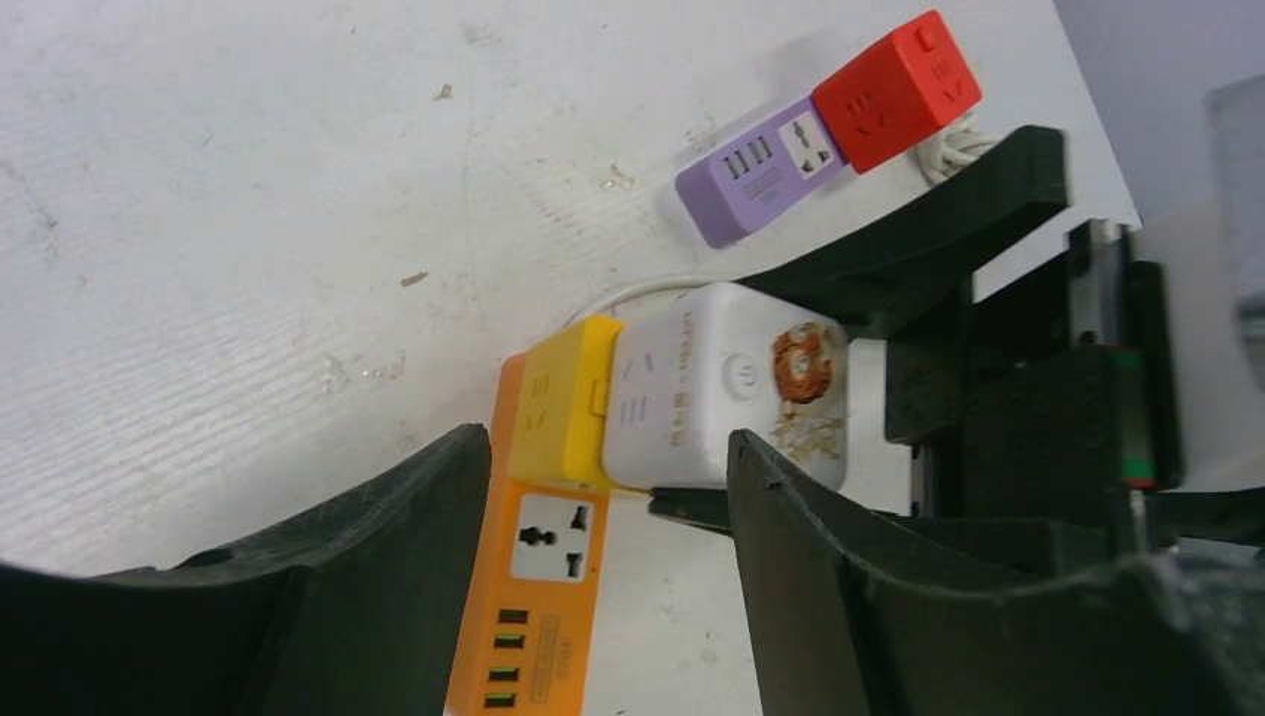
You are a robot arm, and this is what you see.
In a nearest-first ordering of the adapter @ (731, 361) and the purple power strip by distance from the camera, would placing the purple power strip second be wrong or correct? -> correct
If fog creeps into the image from the top edge, which of the red plug or the adapter is swallowed first? -> the red plug
